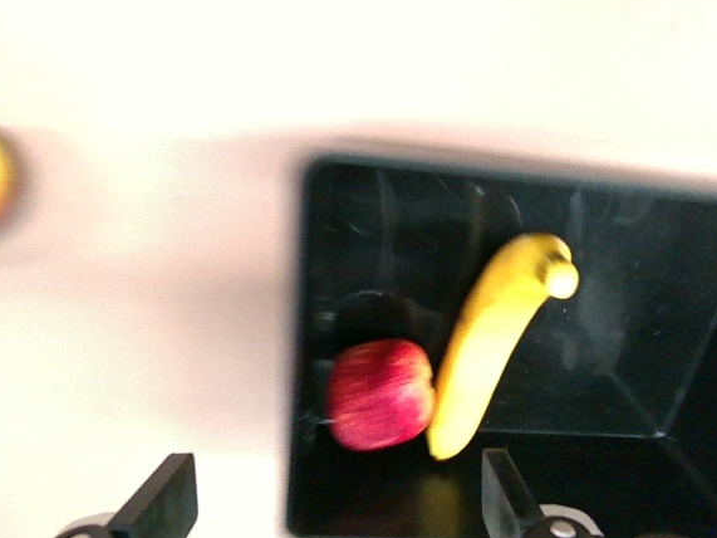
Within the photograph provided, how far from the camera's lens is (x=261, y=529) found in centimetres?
44.2

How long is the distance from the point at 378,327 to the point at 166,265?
0.153 metres

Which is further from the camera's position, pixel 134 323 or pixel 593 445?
pixel 593 445

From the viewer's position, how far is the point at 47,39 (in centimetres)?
27.6

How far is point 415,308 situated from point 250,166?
0.148 m

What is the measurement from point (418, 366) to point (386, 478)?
9.0cm

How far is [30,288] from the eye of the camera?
0.338 m

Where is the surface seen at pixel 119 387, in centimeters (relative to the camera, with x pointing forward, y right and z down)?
(37.4, -18.2, 9.1)

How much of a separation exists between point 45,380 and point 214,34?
0.281 metres

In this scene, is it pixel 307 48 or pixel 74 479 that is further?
pixel 74 479

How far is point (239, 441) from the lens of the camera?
39.8cm

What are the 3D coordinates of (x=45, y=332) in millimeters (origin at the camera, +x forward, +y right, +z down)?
(353, -224, 46)

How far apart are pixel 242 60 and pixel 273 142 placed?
1.89 inches

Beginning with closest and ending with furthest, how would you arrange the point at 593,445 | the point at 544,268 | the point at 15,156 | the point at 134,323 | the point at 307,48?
the point at 544,268 < the point at 307,48 < the point at 15,156 < the point at 134,323 < the point at 593,445

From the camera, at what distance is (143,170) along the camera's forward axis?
1.006 ft

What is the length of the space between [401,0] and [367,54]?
33 mm

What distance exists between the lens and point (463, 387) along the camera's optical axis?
1.107ft

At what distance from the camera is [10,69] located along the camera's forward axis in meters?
0.282

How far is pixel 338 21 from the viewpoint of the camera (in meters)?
0.275

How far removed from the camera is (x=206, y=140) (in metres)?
0.300

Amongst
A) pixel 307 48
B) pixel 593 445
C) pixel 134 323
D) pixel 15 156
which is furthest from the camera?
pixel 593 445

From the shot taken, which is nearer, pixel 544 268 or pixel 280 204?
pixel 544 268

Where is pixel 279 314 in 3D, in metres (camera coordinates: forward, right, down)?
(0.350, -0.056, 0.033)
